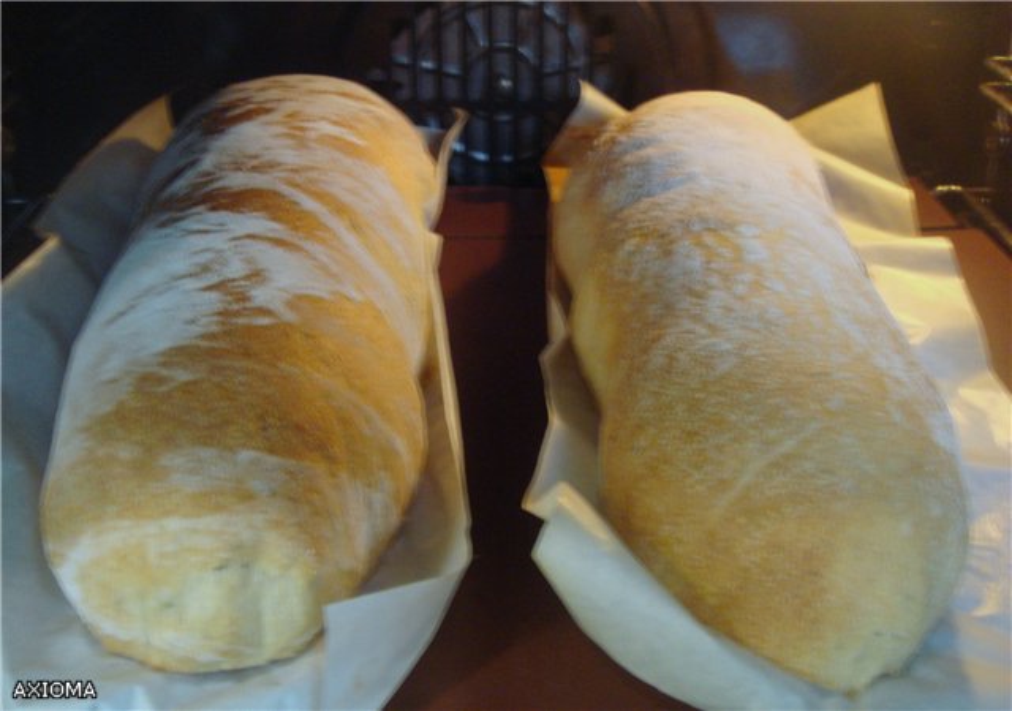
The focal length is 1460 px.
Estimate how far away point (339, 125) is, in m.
0.73
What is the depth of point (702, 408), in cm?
56.9
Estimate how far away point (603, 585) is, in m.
0.54
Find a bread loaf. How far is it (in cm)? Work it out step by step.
Location: (758, 395)
Endpoints: (639, 111), (872, 675)
Apparent span = √((872 - 639)² + (675 - 111)²) = 610 px
Physical span ≈ 24.0 cm
Depth = focal length × physical span / apparent span = 1460 × 24.0 / 610 = 57.4 cm
